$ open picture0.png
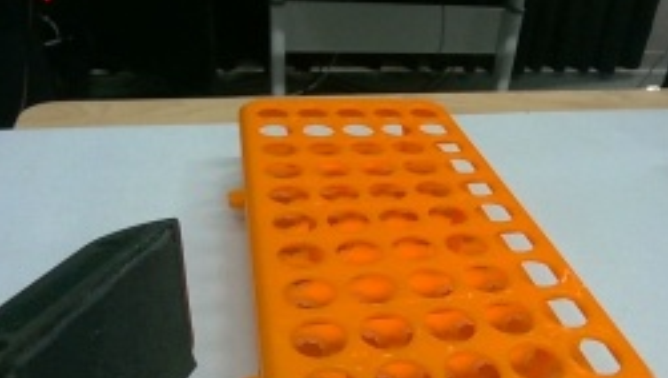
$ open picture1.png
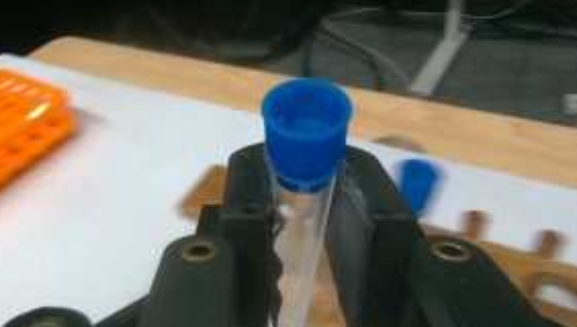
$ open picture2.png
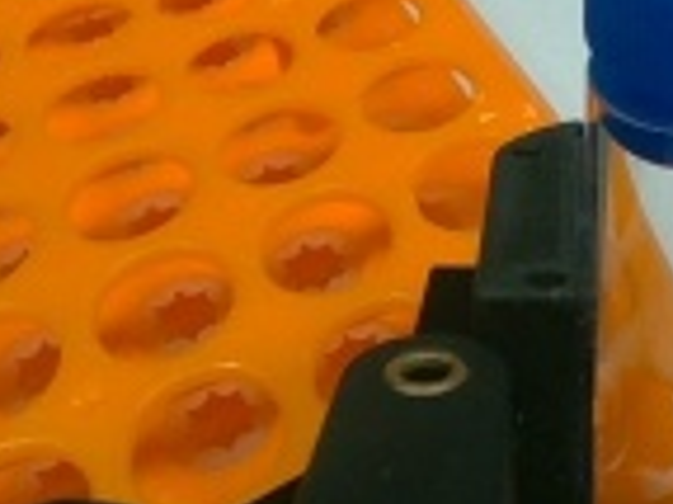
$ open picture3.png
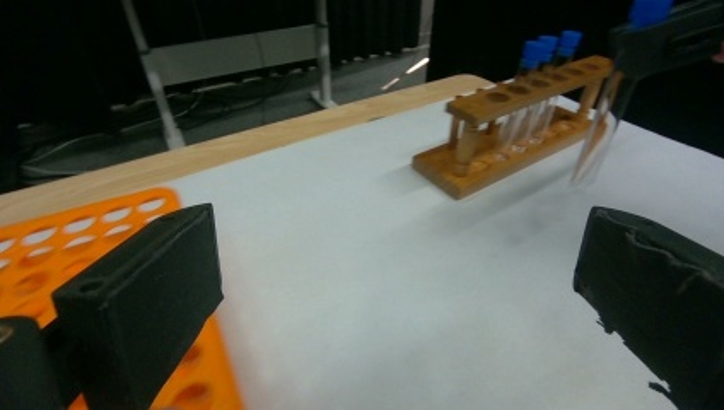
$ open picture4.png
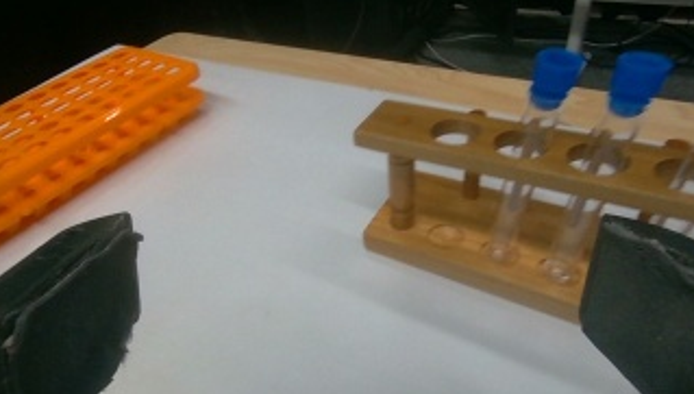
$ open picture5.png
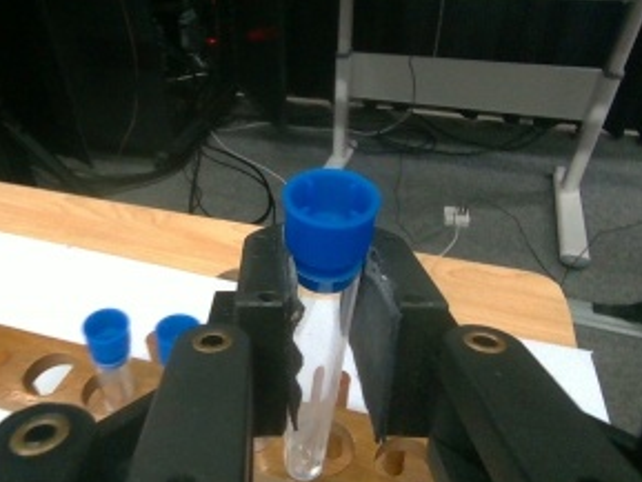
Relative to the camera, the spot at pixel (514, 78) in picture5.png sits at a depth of 1.51m.
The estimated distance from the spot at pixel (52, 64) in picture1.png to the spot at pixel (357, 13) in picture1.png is 1.62m.
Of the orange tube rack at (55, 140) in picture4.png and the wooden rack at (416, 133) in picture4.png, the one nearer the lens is the wooden rack.
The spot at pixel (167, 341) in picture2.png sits 0.14m from the camera.
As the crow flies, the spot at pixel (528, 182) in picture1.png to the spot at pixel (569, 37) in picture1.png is 1.63m.
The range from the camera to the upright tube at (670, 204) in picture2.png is 0.08m.
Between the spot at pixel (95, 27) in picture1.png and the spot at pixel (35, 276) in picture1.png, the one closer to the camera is the spot at pixel (35, 276) in picture1.png.
